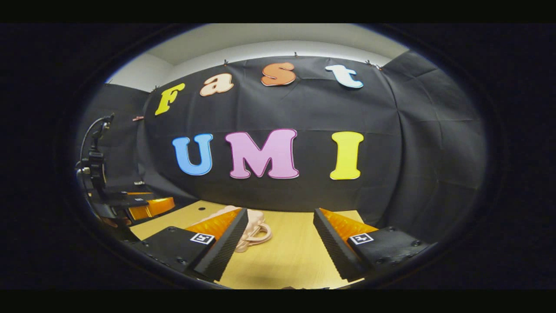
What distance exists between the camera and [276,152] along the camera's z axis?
0.626 metres

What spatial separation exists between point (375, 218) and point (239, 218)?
0.996 meters

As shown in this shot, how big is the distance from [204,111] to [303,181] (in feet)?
2.488

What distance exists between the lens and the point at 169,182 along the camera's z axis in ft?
2.236

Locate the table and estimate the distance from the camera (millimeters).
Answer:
(286, 257), 402 millimeters

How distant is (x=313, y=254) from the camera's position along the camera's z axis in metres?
0.398

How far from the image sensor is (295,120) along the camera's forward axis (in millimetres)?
593

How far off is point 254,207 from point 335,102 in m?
0.810

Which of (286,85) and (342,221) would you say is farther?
(286,85)

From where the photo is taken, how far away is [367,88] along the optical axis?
0.475m

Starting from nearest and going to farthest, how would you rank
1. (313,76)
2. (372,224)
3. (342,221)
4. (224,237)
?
(224,237), (342,221), (313,76), (372,224)

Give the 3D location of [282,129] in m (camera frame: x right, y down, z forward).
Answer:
(0.020, -0.204, 0.609)

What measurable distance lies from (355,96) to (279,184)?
703 mm

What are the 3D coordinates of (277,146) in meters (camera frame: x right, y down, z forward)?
(-0.005, -0.111, 0.618)

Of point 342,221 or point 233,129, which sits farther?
point 233,129

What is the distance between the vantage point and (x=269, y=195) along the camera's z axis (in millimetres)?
706

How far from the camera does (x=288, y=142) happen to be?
24.01 inches

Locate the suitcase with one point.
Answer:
(253,229)

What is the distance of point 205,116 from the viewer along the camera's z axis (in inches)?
25.64
